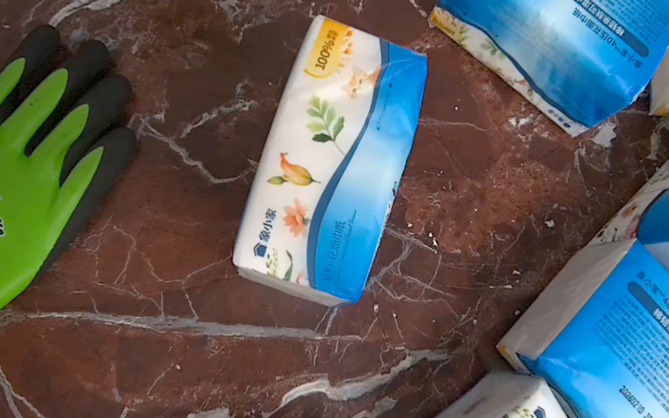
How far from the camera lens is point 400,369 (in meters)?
0.336

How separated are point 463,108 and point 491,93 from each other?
2.5 centimetres

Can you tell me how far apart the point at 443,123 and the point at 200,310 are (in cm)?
20.7

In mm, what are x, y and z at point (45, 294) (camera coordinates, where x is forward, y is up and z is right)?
(310, -50, -181)

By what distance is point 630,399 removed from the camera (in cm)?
27.7

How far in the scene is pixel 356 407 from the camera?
1.074 feet

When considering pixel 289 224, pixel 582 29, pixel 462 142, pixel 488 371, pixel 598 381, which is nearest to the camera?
pixel 289 224

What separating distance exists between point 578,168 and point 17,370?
396mm

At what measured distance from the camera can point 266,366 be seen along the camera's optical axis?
1.061ft

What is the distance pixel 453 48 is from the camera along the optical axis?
38.0cm

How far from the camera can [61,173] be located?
1.006 feet

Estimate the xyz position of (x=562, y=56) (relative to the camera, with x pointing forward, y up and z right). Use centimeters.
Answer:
(32.4, 8.8, 14.0)

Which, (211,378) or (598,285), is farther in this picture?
(211,378)

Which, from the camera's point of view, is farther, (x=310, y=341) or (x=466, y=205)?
(x=466, y=205)

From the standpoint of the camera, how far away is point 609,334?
0.283 metres

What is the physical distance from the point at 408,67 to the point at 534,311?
6.60 inches

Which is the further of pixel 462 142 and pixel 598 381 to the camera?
pixel 462 142

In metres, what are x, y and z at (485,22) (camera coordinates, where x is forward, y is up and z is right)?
(0.340, 0.113, 0.098)

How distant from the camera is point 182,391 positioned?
0.313 meters

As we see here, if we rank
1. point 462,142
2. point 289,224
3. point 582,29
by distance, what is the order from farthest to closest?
point 462,142, point 582,29, point 289,224

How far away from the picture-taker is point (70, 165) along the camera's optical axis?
308 mm

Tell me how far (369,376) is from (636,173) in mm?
242

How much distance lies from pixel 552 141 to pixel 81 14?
0.341m
